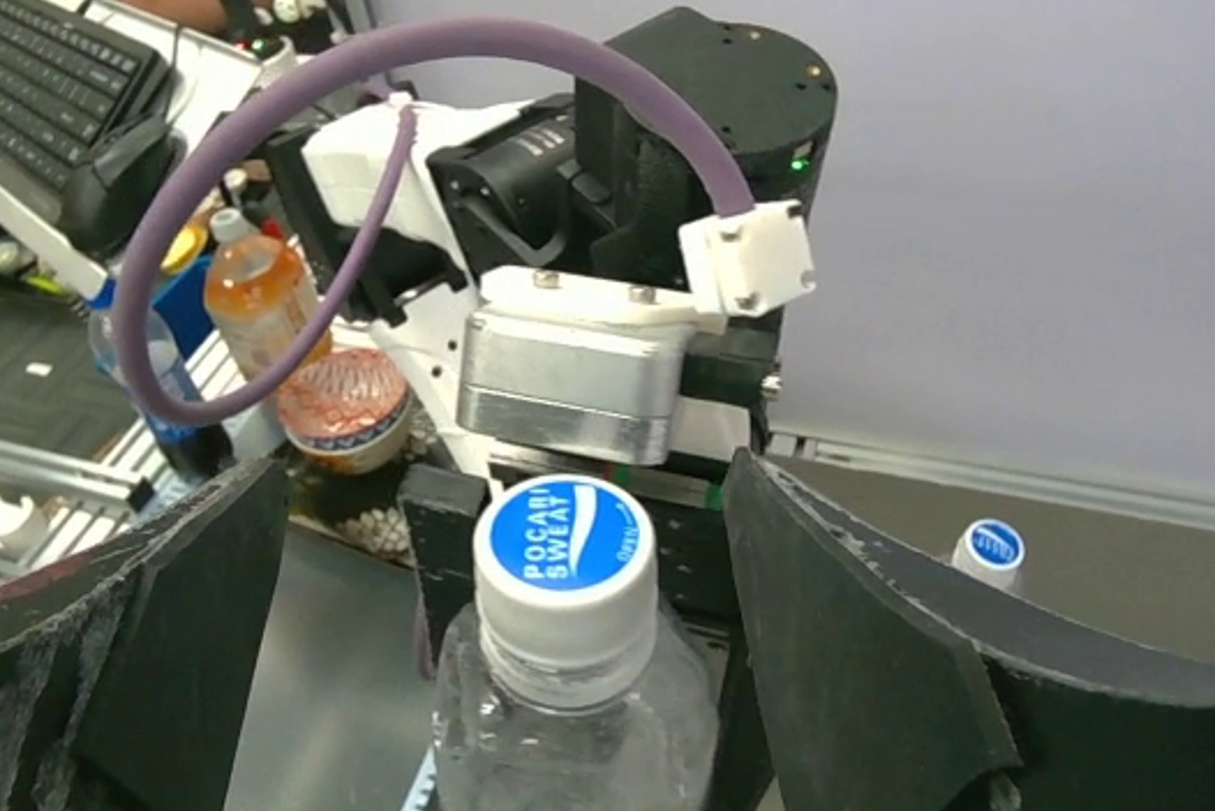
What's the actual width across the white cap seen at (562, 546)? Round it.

About 3 centimetres.

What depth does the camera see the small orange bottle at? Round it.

About 86 centimetres.

